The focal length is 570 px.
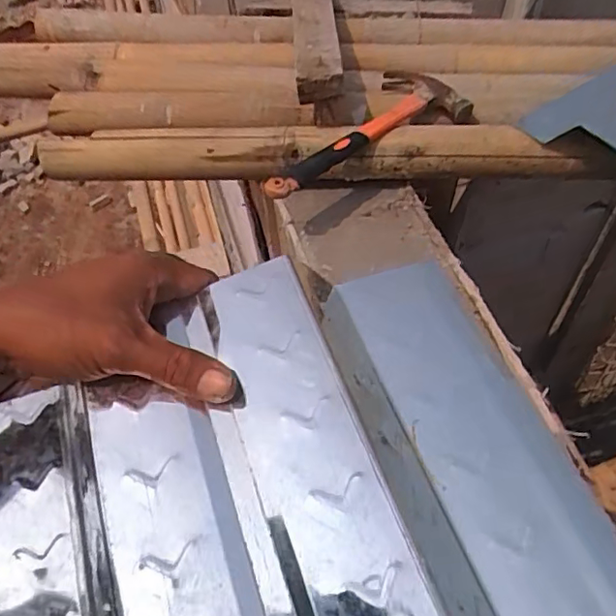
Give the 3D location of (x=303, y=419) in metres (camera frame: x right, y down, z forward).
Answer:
(-0.002, 0.059, 0.305)

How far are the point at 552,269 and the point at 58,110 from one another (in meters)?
1.443

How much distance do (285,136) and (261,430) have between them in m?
0.509

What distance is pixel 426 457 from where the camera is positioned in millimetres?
338

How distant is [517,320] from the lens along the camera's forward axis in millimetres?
1928

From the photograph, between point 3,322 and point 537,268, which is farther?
point 537,268

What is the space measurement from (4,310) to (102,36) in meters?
0.758

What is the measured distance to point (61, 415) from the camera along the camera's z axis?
1.227 ft

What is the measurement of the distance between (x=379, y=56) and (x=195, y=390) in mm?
704

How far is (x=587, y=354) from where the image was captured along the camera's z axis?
100.44 inches

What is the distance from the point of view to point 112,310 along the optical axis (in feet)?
1.042

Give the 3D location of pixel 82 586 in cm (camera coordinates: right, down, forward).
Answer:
(-12.4, 15.4, 31.8)

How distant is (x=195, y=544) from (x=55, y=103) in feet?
2.552

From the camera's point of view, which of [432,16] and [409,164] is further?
[432,16]

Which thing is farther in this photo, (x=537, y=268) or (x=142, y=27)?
(x=537, y=268)

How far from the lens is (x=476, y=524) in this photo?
31.6cm

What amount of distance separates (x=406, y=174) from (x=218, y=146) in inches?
9.71

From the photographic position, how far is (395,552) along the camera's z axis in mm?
262

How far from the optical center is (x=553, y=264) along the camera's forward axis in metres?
1.730

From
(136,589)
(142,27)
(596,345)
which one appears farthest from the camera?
(596,345)

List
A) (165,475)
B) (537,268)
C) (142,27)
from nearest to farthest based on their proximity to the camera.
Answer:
(165,475), (142,27), (537,268)

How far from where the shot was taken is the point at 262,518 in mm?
284

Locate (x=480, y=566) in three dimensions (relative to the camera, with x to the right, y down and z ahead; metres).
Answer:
(0.091, 0.136, 0.303)
